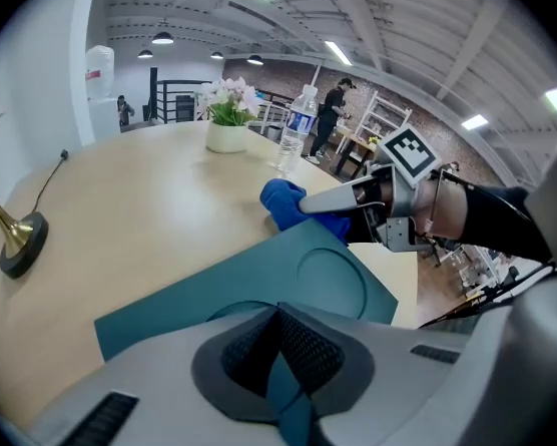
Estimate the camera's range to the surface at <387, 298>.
Somewhere near 142 mm.

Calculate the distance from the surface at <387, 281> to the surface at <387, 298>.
Just about 145 mm.

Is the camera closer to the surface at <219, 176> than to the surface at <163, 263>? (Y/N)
N

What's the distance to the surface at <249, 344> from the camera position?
Its depth is about 67 mm.

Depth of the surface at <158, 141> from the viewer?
Approximately 375 mm.

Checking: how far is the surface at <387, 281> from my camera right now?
Roughly 251 mm.

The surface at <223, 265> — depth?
It's roughly 124 mm from the lens.

